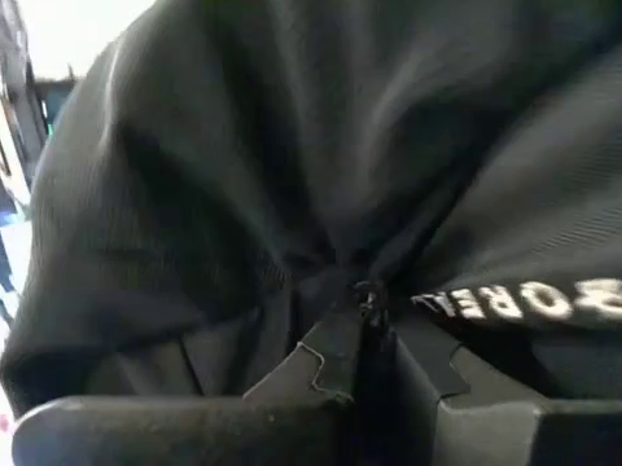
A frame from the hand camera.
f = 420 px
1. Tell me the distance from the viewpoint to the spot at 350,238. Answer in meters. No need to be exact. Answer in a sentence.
It's about 0.10 m away.
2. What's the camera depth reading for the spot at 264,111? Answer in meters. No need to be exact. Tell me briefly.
0.10 m or so.
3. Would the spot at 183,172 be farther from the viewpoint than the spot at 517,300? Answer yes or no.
yes
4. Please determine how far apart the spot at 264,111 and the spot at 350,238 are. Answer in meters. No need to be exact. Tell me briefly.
Roughly 0.04 m.
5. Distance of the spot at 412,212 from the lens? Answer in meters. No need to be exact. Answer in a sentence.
I'd estimate 0.09 m.
